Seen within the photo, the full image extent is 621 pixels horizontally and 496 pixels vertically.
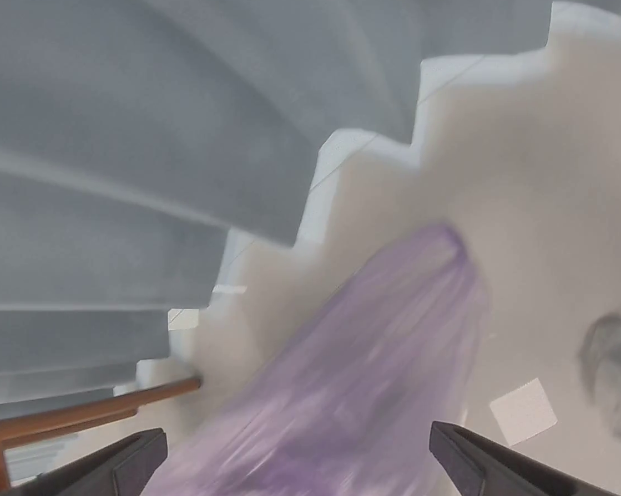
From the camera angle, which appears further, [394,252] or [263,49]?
[394,252]

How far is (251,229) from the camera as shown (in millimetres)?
322

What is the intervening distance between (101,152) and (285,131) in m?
0.21

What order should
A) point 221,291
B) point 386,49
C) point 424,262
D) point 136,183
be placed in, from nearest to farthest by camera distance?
point 136,183, point 386,49, point 424,262, point 221,291

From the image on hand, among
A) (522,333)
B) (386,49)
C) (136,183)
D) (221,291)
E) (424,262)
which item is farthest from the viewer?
(221,291)

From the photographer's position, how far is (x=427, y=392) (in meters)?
0.30

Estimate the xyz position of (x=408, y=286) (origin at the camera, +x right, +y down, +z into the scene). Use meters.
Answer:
(0.122, 0.045, 0.346)

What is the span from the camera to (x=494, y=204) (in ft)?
1.02

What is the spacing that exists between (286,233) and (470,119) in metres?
0.29

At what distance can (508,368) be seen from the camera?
0.27 m

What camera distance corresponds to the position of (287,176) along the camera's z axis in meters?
0.36

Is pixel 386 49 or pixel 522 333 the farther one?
pixel 522 333

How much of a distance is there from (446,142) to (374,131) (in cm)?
9.7

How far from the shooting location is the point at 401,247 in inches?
14.23

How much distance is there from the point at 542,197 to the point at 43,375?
2.889ft

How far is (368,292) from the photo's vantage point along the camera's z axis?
0.37 metres

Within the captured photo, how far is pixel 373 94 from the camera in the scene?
26.9 cm

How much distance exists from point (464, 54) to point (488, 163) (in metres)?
0.15

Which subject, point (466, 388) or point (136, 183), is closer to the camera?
point (136, 183)

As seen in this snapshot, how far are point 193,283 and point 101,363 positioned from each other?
0.23 metres

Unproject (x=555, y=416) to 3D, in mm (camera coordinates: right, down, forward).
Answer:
(279, 175, 227)

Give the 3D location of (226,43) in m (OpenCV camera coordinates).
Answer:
(-0.074, -0.188, 0.232)

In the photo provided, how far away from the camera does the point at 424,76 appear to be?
14.39 inches
